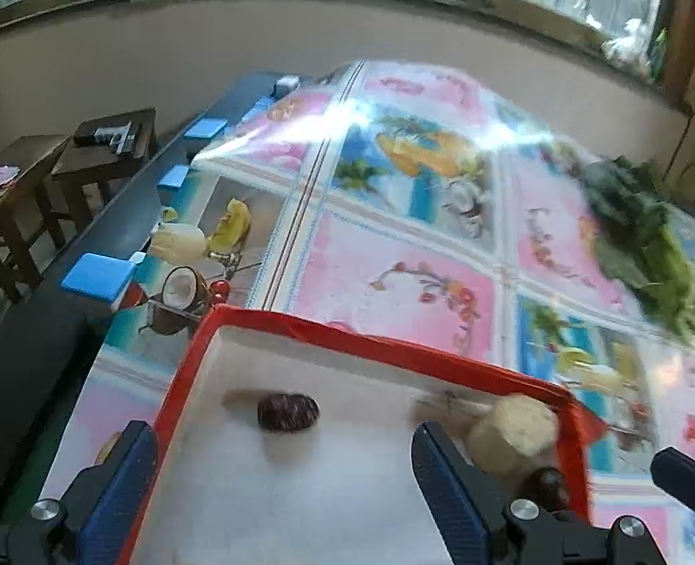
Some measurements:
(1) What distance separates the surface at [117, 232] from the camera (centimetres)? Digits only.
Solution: 26.2
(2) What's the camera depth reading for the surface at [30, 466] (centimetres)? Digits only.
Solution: 14.2
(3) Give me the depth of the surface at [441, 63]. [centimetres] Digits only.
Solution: 99.1
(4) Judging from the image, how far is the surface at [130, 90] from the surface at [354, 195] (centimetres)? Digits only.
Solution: 118.3
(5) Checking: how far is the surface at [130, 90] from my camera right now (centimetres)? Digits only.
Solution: 105.6
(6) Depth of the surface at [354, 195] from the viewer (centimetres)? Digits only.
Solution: 25.5
